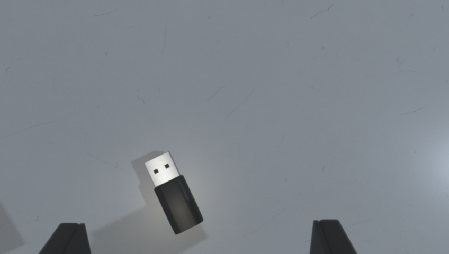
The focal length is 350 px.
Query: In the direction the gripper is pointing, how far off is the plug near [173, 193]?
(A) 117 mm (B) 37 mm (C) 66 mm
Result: B
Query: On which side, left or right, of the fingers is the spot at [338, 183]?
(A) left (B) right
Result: B
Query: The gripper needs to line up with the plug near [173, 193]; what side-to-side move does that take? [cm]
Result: 1.4 cm left
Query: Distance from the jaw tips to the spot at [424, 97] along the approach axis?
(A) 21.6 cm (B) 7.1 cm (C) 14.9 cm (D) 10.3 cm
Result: B
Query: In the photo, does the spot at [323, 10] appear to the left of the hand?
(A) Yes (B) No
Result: B
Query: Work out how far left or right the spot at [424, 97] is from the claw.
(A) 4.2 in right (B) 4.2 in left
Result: A
